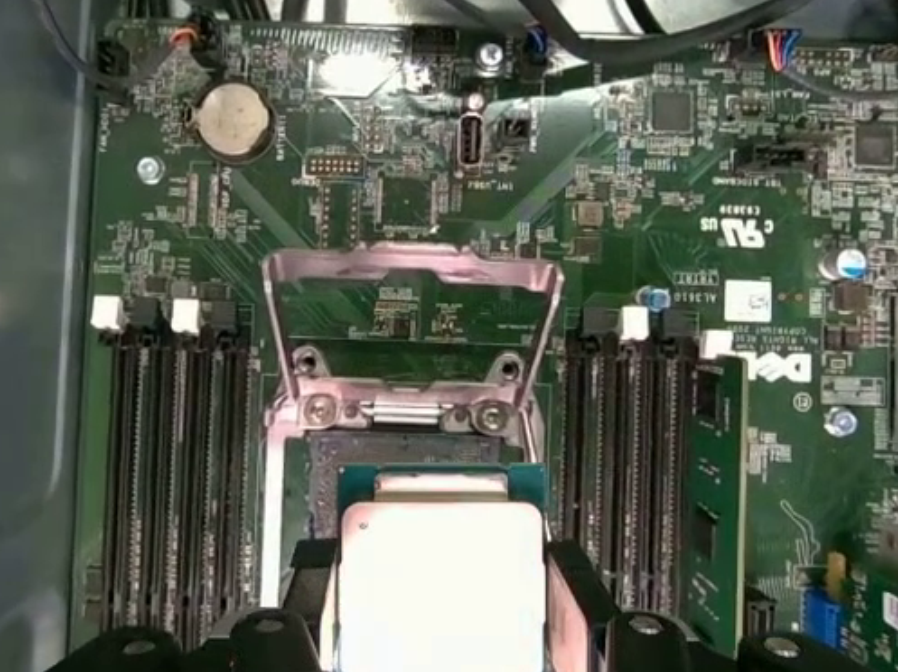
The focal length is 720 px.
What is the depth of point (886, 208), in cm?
20.0
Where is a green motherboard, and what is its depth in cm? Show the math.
Pixel: (734, 223)
Edge pixels: (94, 329), (894, 358)
Apparent span = √((894 − 94)² + (358 − 329)²) = 801 px
Real span ≈ 21.9 cm
Distance from the camera = focal length × real span / apparent span = 720 × 21.9 / 801 = 19.7 cm
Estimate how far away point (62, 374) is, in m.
0.191
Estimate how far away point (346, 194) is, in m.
0.201
